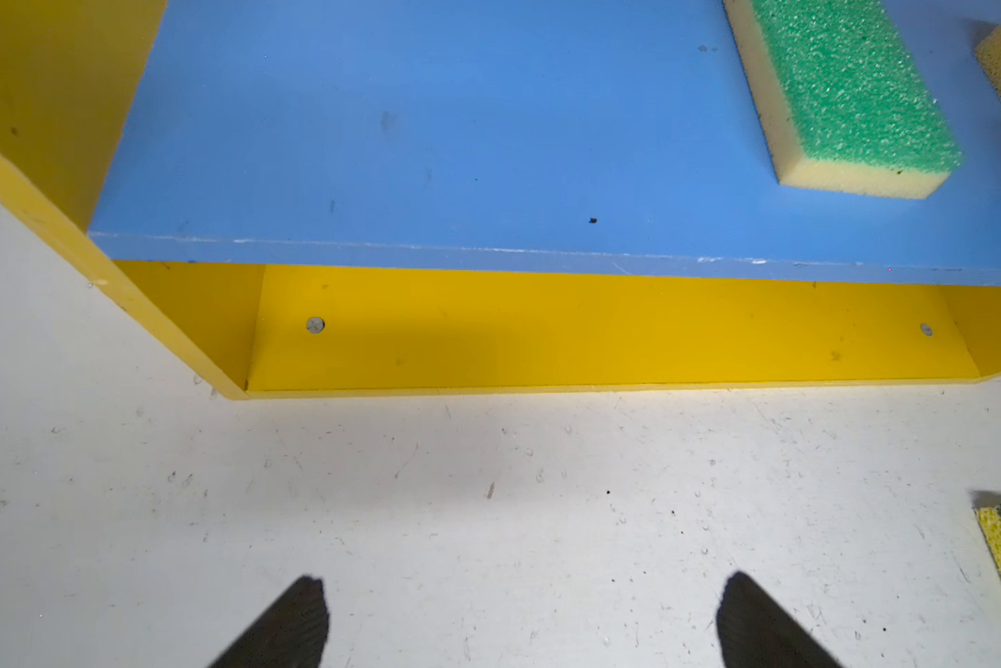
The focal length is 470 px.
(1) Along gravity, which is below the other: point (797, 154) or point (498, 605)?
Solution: point (498, 605)
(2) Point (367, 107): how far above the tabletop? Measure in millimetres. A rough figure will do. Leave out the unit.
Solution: 141
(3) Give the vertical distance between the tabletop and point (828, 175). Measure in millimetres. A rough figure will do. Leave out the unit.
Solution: 149
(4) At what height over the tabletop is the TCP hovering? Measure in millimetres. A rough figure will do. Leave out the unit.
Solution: 163
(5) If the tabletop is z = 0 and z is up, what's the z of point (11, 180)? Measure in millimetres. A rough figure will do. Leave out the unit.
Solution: 162
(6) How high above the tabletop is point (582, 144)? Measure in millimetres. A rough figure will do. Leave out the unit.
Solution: 142
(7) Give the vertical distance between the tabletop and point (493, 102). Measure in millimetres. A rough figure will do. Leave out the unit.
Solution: 141
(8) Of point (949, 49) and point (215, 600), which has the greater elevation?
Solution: point (949, 49)
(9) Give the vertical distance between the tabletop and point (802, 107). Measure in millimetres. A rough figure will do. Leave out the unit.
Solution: 159
